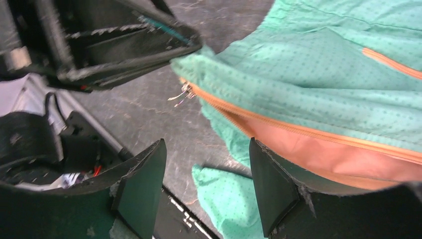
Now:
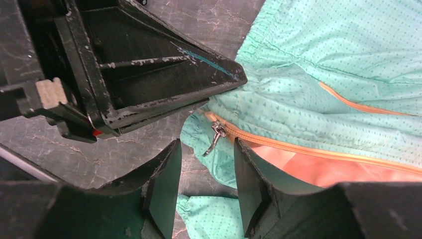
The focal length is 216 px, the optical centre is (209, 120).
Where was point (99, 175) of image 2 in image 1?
[141, 139]
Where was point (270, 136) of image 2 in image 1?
[231, 101]
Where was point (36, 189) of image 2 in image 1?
on the gripper
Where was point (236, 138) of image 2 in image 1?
moved
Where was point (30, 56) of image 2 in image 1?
moved
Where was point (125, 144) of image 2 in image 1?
[162, 114]
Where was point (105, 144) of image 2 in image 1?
[147, 114]
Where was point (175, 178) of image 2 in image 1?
on the gripper
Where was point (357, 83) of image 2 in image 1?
out of view
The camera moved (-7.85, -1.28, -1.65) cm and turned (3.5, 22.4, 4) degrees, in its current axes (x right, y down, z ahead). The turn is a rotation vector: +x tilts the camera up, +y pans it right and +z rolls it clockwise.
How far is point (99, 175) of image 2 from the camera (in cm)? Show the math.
Match in image 1: (141, 139)
Lens distortion: small
Corrected for the turn = (141, 139) rotated by (-3.5, -22.4, -4) degrees = (30, 168)
Disparity in x = 30 - 99 = -69 px
Pixels from centre = 30 - 209 = -179 px
Depth = (focal length * move right - pixels from centre * move ahead) / disparity = (216 * (-7.85) - (-179) * (-1.65)) / (-69) = (-1695.6 - 295.35) / (-69) = -1990.95 / (-69) = 28.9 cm
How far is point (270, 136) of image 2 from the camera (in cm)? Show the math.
Match in image 1: (231, 101)
Lens distortion: small
Corrected for the turn = (231, 101) rotated by (-3.5, -22.4, -4) degrees = (144, 115)
Disparity in x = 144 - 270 = -126 px
Pixels from centre = 144 - 209 = -65 px
Depth = (focal length * move right - pixels from centre * move ahead) / disparity = (216 * (-7.85) - (-65) * (-1.65)) / (-126) = (-1695.6 - 107.25) / (-126) = -1802.85 / (-126) = 14.3 cm
